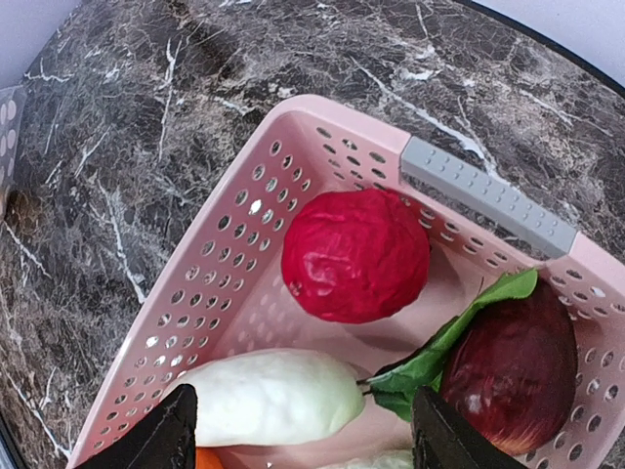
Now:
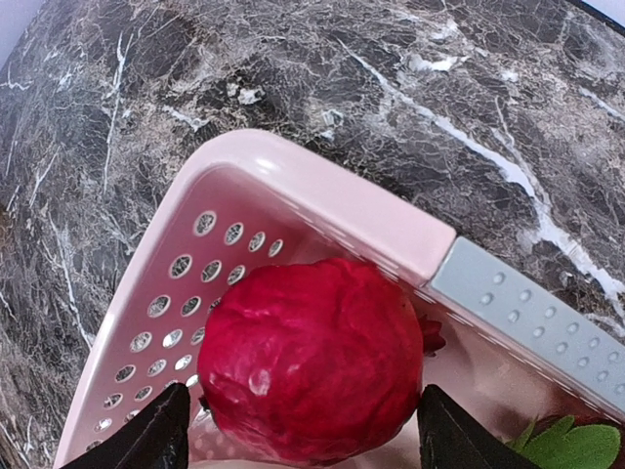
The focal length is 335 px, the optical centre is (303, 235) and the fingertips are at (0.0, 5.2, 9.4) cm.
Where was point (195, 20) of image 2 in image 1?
[239, 34]
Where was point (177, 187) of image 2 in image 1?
[264, 125]
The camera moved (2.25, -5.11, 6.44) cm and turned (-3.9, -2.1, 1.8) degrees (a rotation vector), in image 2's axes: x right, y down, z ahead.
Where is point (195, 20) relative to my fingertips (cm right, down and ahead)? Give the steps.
In image 1: (239, 34)
Lens distortion: too large to triangulate
Estimated depth ≈ 21.3 cm
Right of the camera ≈ -8.3 cm
Down from the camera ≈ -16.6 cm
Offset = (right, down, depth) - fingertips = (-8.3, -16.6, 21.3) - (0.0, 5.2, 9.4) = (-8.3, -21.8, 11.9) cm
Between the fingers? no
